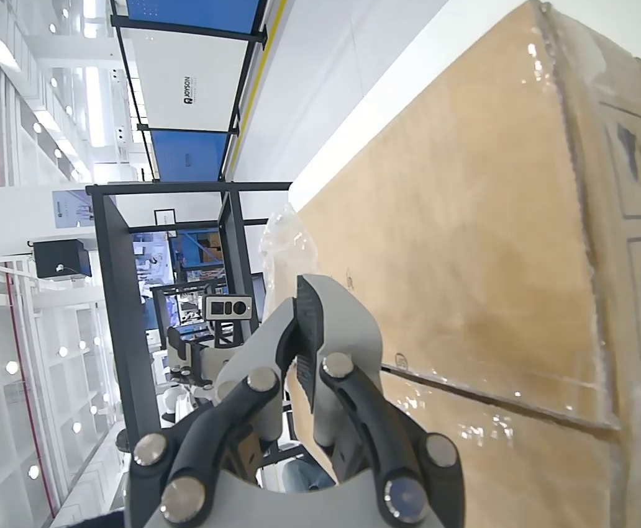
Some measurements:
Q: which is deeper pixel (421,146) or pixel (43,41)
A: Pixel (43,41).
Q: which is deeper pixel (120,314) or pixel (30,424)
A: Pixel (30,424).
Q: which is deeper pixel (517,26) or pixel (378,151)
A: Pixel (378,151).
Q: Quick one: depth of pixel (588,335)? Roughly is fine.
A: 8 cm.
Q: Estimate the distance that separates pixel (378,151) and pixel (421,146). Roughly is fine.
A: 3 cm.
Q: What is the Euclidean distance between pixel (43,41) and pixel (30,424)? Roughly is fine.
A: 522 cm.
